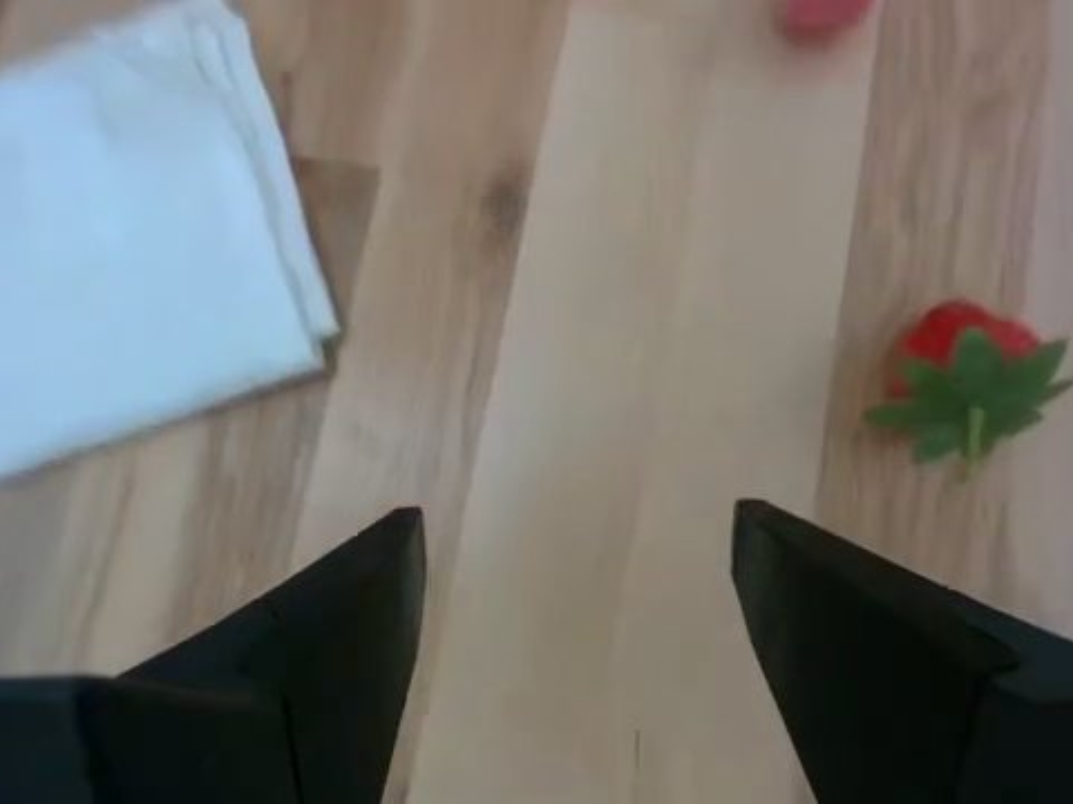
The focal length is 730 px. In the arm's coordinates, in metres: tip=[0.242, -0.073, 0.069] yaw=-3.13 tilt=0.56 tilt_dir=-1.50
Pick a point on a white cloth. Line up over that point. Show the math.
White cloth: at (10, 269)
Spot straight below the gripper: (558, 549)
Offset right in the picture ≈ -0.159 m
Offset up in the picture ≈ 0.082 m
Picture right, in the arm's axes = (cos(yaw), sin(yaw)) = (cos(-3.13), sin(-3.13)) = (-1.000, -0.012)
Picture up, in the arm's axes = (-sin(yaw), cos(yaw)) = (0.012, -1.000)
Move = offset right × picture right + offset up × picture up = -0.159 × (-1.000, -0.012) + 0.082 × (0.012, -1.000) = (0.160, -0.080) m
Goal = tip + move = (0.242, -0.073) + (0.160, -0.080) = (0.402, -0.153) m
Distance to move = √(0.160² + (-0.080)²) = 0.179 m
Lined up already (within 0.02 m)? 0.179 ≥ 0.02, so no
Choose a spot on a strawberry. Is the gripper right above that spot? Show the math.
Strawberry: at (964, 369)
Spot straight below the gripper: (558, 549)
Offset right in the picture ≈ 0.092 m
Offset up in the picture ≈ 0.039 m
Picture right, in the arm's axes = (cos(yaw), sin(yaw)) = (cos(-3.13), sin(-3.13)) = (-1.000, -0.012)
Picture up, in the arm's axes = (-sin(yaw), cos(yaw)) = (0.012, -1.000)
Move = offset right × picture right + offset up × picture up = 0.092 × (-1.000, -0.012) + 0.039 × (0.012, -1.000) = (-0.092, -0.040) m
Goal = tip + move = (0.242, -0.073) + (-0.092, -0.040) = (0.150, -0.113) m
Distance to move = √((-0.092)² + (-0.040)²) = 0.100 m
Lined up (within 0.02 m)? 0.100 ≥ 0.02, so no
